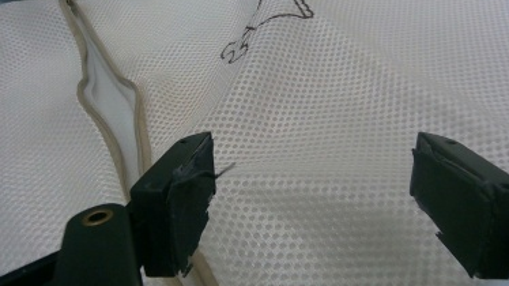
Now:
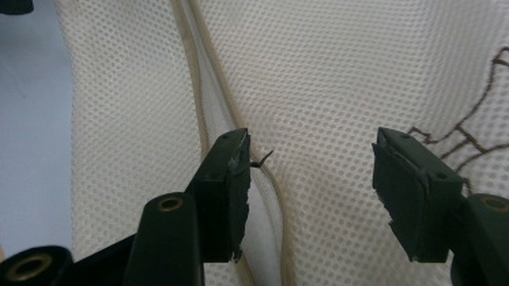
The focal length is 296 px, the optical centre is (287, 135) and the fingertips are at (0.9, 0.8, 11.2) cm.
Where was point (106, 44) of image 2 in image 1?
[13, 47]
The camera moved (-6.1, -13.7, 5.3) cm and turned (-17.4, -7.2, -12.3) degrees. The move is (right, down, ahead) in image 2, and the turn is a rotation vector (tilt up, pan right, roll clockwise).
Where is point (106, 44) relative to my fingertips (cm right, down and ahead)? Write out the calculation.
In image 1: (13, 47)
Lens distortion: small
Without the rotation = (13, 47) rotated by (17.4, 7.2, 12.3) degrees = (71, -108)
Parallax in y = -108 − 44 = -152 px
Pixels from centre = -108 − 135 = -243 px
Depth = (focal length × move down − pixels from centre × move ahead) ÷ parallax = (296 × (-13.7) − (-243) × 5.3) ÷ (-152) = (-4055.2 − (-1287.9)) ÷ (-152) = -2767.3 ÷ (-152) = 18.2 cm
Right of the camera = (x − centre x) × depth ÷ focal length = (106 − 287) × 18.2 ÷ 296 = -11.1 cm
Down from the camera = (y − centre y) × depth ÷ focal length = (44 − 135) × 18.2 ÷ 296 = -5.6 cm
From the fingertips = (right, down, depth) − fingertips = (-11.1, -5.6, 18.2) − (0.9, 0.8, 11.2) = (-12.0, -6.4, 7.0) cm
Would closing now pinch that exact spot? no
